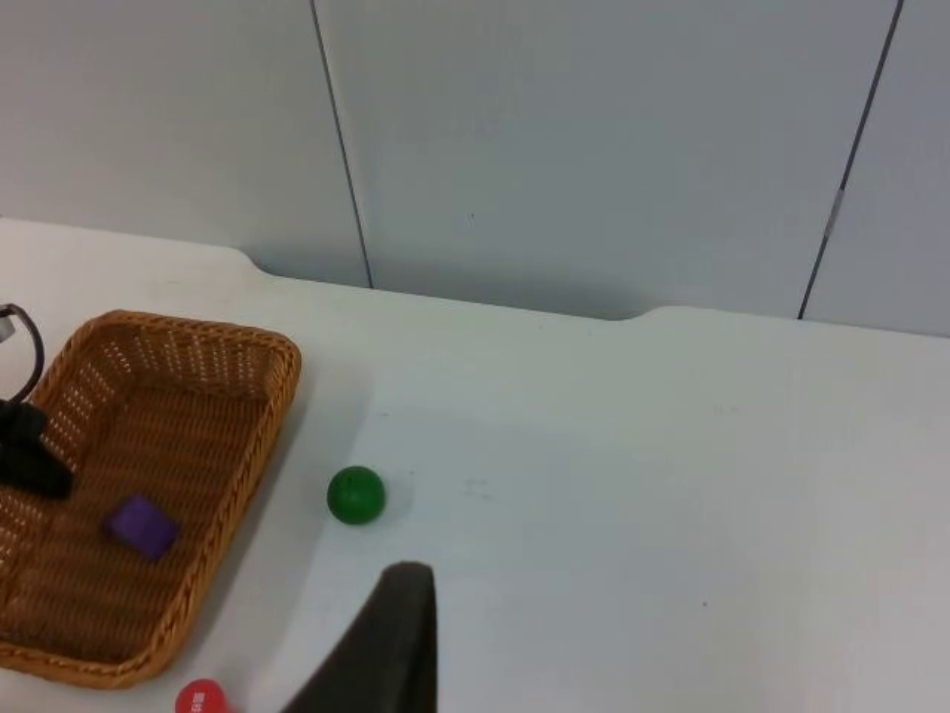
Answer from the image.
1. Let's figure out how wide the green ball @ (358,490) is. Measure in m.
about 0.04 m
